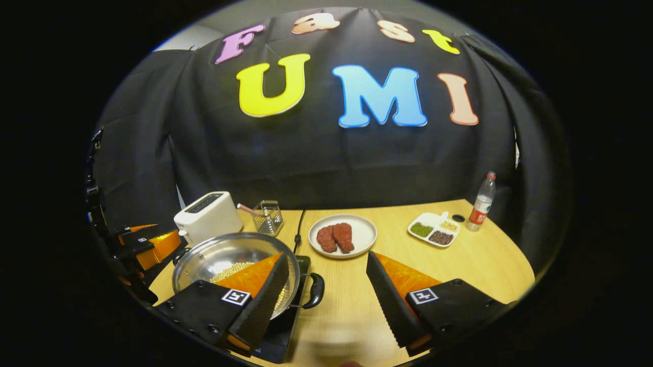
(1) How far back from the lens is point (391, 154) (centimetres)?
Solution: ~60.3 centimetres
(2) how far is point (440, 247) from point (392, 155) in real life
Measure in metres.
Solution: ~0.426 metres
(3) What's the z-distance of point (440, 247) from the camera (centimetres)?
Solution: ~36.4 centimetres
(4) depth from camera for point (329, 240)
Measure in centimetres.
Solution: ~44.9 centimetres
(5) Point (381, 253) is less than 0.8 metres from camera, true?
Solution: Yep
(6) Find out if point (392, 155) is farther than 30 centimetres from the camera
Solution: Yep
